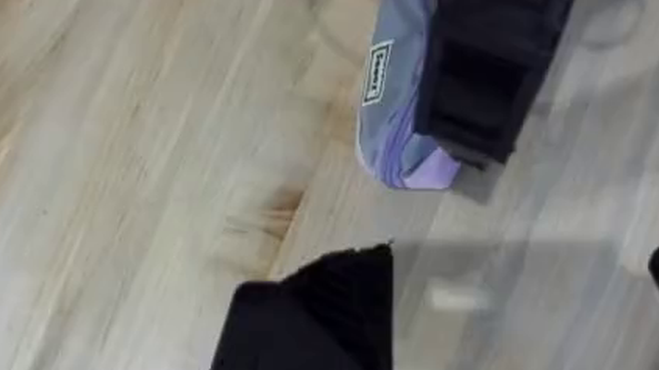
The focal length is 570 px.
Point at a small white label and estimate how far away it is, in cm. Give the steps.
Position in the image: (378, 58)
Edges: (371, 103), (382, 42)
Size in the image = sqrt((382 - 371)^2 + (103 - 42)^2) = 62 px
Real size ≈ 3.9 cm
Depth = focal length * real size / size in the image = 570 * 3.9 / 62 = 35.9 cm
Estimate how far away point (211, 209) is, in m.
0.410
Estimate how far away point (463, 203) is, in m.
0.389
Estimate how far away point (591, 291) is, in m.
0.372
